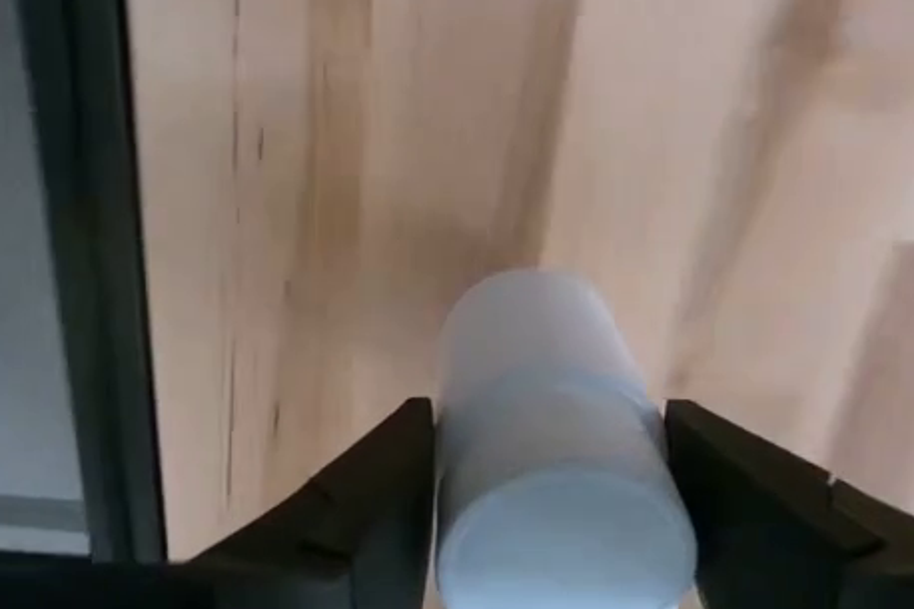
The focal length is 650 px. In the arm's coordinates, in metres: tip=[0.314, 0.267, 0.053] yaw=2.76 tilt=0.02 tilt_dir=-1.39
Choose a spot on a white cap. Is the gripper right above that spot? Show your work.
White cap: at (557, 554)
Spot straight below the gripper: (561, 422)
Gap right in the image: about -0.003 m
Gap up in the image: about 0.000 m
Image right, in the arm's axes = (cos(yaw), sin(yaw)) = (cos(2.76), sin(2.76)) = (-0.928, 0.372)
Image up, in the arm's axes = (-sin(yaw), cos(yaw)) = (-0.372, -0.928)
Move = gap right * image right + gap up * image up = -0.003 * (-0.928, 0.372) + 0.000 * (-0.372, -0.928) = (0.003, -0.001) m
New position = tip + move = (0.314, 0.267) + (0.003, -0.001) = (0.317, 0.266) m
Length of the move = sqrt(0.003^2 + (-0.001)^2) = 0.003 m
Lined up (within 0.02 m)? 0.003 < 0.02, so yes
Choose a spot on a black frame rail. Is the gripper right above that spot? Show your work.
Black frame rail: at (90, 252)
Spot straight below the gripper: (561, 422)
Gap right in the image: about -0.110 m
Gap up in the image: about 0.015 m
Image right, in the arm's axes = (cos(yaw), sin(yaw)) = (cos(2.76), sin(2.76)) = (-0.928, 0.372)
Image up, in the arm's axes = (-sin(yaw), cos(yaw)) = (-0.372, -0.928)
Move = gap right * image right + gap up * image up = -0.110 * (-0.928, 0.372) + 0.015 * (-0.372, -0.928) = (0.097, -0.055) m
New position = tip + move = (0.314, 0.267) + (0.097, -0.055) = (0.411, 0.212) m
Length of the move = sqrt(0.097^2 + (-0.055)^2) = 0.112 m
Lined up (within 0.02 m)? 0.112 >= 0.02, so no
